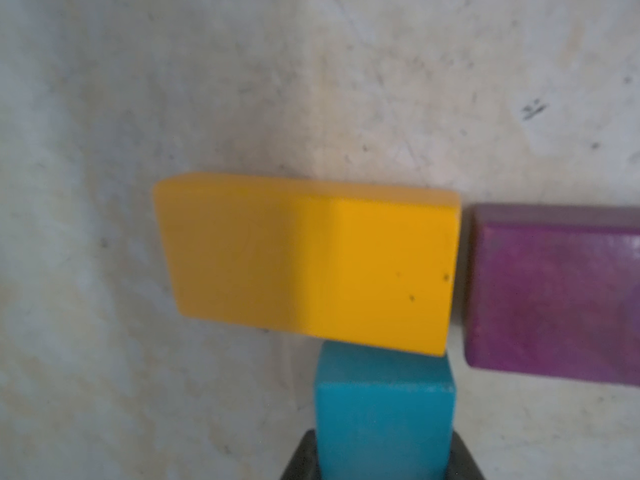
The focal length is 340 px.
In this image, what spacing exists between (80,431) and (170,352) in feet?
0.200

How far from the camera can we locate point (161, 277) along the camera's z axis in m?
0.095

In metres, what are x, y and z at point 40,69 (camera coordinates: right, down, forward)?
(-0.060, -0.035, 0.084)

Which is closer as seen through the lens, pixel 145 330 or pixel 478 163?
pixel 478 163

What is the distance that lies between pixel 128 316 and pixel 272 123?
70 millimetres

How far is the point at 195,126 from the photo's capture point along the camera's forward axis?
77 mm

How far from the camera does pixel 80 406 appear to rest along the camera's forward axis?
0.418ft

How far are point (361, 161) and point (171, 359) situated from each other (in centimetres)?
8.0

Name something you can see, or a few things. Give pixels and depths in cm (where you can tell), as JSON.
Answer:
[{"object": "teal block", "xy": [384, 416]}, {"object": "orange block", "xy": [311, 264], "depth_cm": 6.2}]

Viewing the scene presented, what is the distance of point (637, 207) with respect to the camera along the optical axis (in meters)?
0.053

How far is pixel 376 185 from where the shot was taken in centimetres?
6.6

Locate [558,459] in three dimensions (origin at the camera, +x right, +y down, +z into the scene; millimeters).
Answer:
(61, 52, 77)

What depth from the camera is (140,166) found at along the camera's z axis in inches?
3.35

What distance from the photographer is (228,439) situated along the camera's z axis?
4.38 inches

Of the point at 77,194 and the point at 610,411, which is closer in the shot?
the point at 610,411

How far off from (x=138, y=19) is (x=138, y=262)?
0.053m

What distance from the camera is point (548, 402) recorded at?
0.072 metres
